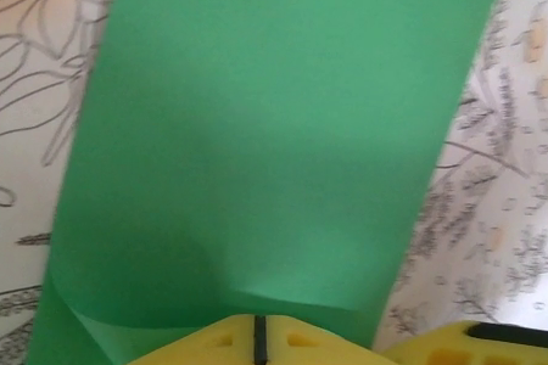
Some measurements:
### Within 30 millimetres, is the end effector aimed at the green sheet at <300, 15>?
No.

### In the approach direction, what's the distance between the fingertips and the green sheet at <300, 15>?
3.4 centimetres or so.

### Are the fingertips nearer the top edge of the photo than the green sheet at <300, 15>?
No.

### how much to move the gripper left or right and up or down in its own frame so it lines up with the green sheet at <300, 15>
Move 0.8 centimetres to the right and 5.7 centimetres up.

